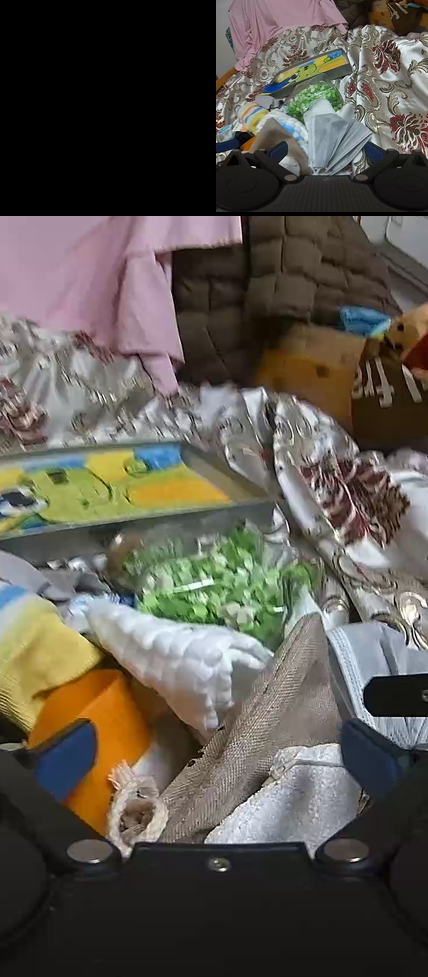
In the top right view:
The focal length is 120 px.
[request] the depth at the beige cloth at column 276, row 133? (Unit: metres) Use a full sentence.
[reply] Looking through the camera, the beige cloth at column 276, row 133 is about 0.17 metres away.
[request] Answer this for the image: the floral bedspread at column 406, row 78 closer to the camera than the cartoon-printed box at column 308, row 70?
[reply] Yes
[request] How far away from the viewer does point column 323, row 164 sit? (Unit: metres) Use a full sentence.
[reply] Point column 323, row 164 has a depth from the camera of 0.16 metres.
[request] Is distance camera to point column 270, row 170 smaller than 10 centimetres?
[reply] Yes
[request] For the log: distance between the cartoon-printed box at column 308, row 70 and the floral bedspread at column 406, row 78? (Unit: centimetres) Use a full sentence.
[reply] distance from the cartoon-printed box at column 308, row 70 to the floral bedspread at column 406, row 78 is roughly 41 centimetres
